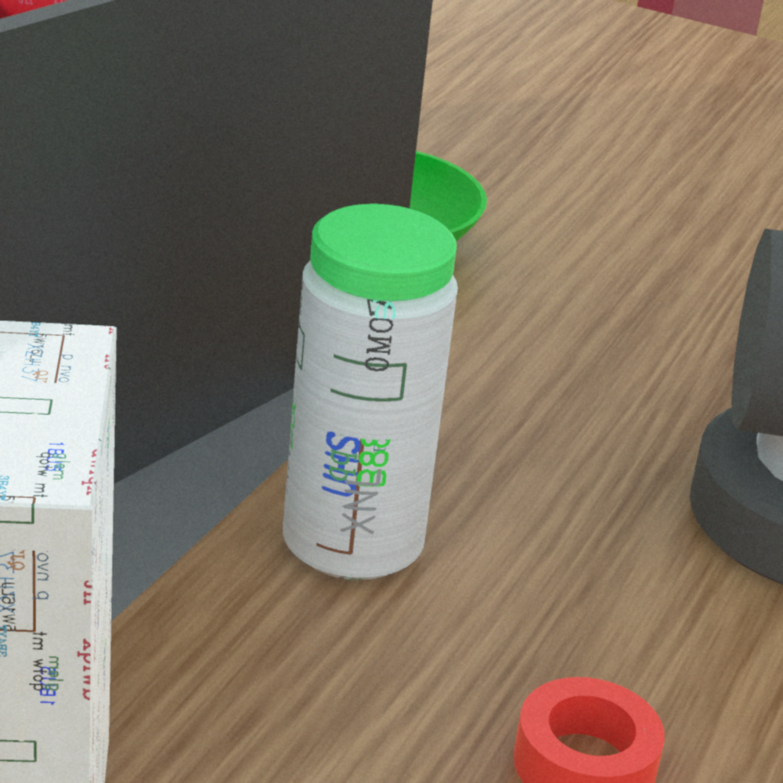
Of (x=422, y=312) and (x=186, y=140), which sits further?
(x=186, y=140)

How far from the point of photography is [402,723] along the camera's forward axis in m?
0.68

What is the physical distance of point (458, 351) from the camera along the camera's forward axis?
913mm

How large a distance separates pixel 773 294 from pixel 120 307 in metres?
0.27

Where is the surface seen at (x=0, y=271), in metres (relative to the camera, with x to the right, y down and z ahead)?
(-0.147, -0.045, 0.679)

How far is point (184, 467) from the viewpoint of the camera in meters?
0.80

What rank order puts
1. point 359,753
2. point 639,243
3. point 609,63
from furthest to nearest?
1. point 609,63
2. point 639,243
3. point 359,753

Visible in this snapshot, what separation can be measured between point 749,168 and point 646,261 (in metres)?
0.16

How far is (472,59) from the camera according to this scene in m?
1.26

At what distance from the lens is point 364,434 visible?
2.300 ft

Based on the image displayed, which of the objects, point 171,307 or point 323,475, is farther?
point 171,307

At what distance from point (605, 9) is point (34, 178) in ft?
2.58

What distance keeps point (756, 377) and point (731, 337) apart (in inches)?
8.94

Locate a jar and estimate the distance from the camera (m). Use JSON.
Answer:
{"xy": [369, 389], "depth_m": 0.690}

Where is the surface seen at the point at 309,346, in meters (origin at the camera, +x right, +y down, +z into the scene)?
(-0.031, -0.017, 0.696)

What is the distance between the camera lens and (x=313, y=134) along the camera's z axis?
799 millimetres

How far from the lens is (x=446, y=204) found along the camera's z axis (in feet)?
3.36

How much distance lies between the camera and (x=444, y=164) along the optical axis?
1033 mm
